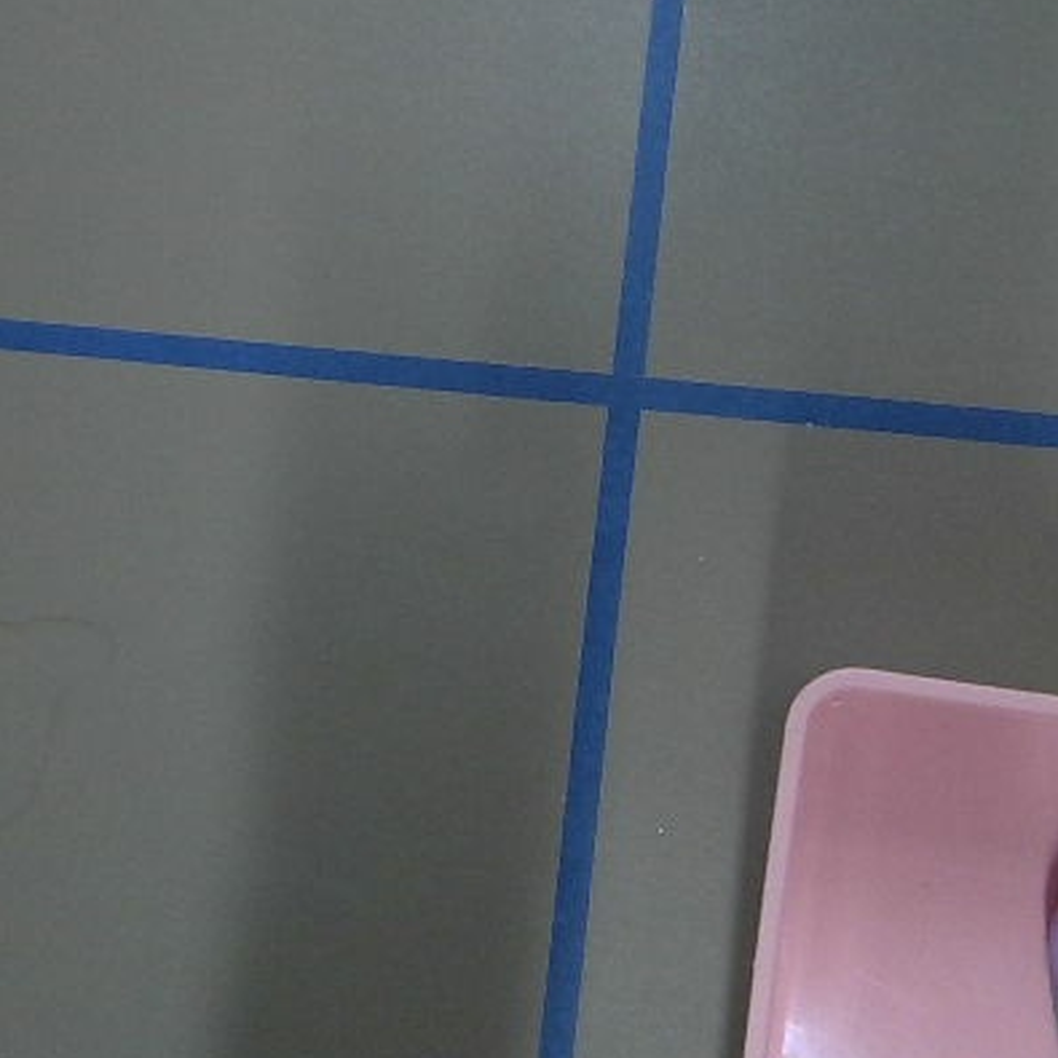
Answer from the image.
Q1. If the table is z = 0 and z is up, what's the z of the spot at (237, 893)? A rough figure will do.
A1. Approx. 0cm.

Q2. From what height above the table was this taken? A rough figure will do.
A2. Approx. 38cm.

